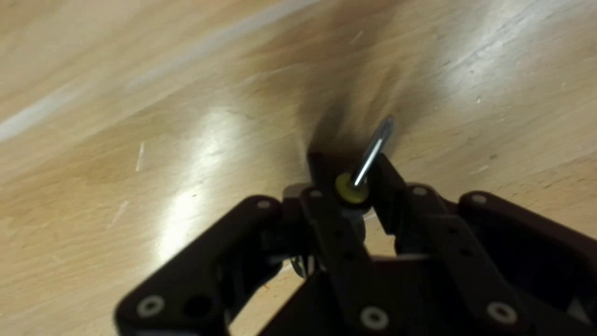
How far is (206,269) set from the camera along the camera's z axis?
3.55 inches

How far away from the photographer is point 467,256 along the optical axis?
0.281 feet

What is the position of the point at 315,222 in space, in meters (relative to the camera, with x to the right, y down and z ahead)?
(0.005, 0.016, 0.102)

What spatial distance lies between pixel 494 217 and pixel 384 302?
62 millimetres

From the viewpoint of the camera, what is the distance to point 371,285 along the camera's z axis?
7.7 centimetres

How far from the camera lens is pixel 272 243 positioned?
11.9 centimetres

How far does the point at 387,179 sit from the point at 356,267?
5.9cm

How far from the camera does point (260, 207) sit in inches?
4.66

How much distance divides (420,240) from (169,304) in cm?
7.0

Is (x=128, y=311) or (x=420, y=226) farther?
(x=420, y=226)

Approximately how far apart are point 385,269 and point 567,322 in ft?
0.130

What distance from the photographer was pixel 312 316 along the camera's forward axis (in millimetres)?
78

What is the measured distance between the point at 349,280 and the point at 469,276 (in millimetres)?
28

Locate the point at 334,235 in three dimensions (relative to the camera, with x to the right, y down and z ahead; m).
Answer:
(0.010, 0.019, 0.095)

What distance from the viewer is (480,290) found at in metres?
0.075

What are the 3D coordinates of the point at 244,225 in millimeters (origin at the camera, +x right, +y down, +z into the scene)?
(-17, 18, 108)

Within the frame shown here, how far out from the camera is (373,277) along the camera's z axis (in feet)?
0.260

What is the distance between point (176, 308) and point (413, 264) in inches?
2.38

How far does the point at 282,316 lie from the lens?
7.8 centimetres
